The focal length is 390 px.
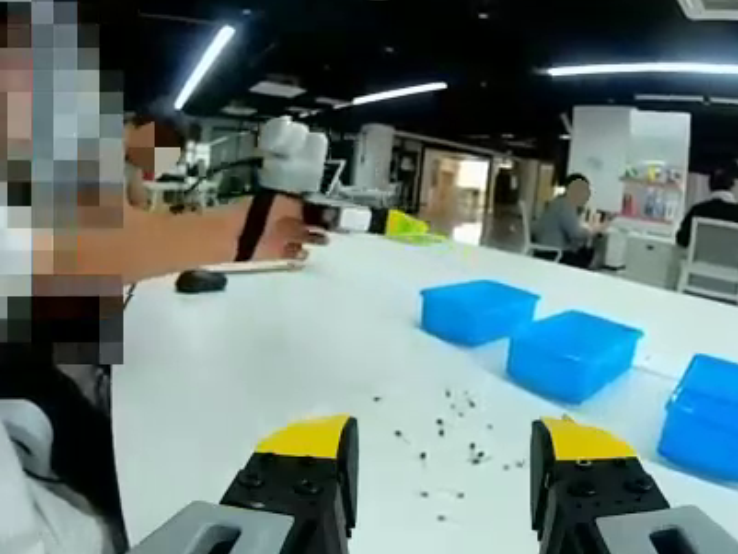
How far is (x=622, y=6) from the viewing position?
74.22 inches

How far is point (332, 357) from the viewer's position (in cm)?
46.9

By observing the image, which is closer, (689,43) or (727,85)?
(689,43)

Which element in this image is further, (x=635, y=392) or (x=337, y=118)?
(x=337, y=118)

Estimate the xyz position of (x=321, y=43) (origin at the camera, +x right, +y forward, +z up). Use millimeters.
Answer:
(-646, 3817, 2588)

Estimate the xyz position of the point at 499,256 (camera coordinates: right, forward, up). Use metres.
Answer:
(0.434, 1.248, 0.065)

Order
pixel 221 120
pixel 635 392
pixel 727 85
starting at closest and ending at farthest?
pixel 635 392 < pixel 727 85 < pixel 221 120

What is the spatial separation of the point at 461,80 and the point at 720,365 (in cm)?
459.6

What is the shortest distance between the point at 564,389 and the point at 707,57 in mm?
3717

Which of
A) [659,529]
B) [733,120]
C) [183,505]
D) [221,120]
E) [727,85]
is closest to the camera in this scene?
[659,529]

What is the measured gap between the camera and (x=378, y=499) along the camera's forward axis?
0.247m

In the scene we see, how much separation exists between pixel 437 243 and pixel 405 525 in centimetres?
126.0

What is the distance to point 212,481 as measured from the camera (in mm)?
245

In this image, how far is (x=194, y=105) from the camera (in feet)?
17.243

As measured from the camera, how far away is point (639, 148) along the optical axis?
315.1 cm

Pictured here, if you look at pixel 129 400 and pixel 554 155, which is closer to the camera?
pixel 129 400

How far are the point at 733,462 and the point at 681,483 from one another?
0.164 feet

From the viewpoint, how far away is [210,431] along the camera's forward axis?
11.94 inches

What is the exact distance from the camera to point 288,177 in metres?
0.389

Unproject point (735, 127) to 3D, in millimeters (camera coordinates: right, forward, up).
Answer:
(4586, 3026, 1834)

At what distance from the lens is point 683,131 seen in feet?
8.977

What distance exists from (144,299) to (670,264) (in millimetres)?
3196

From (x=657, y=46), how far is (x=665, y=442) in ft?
11.906
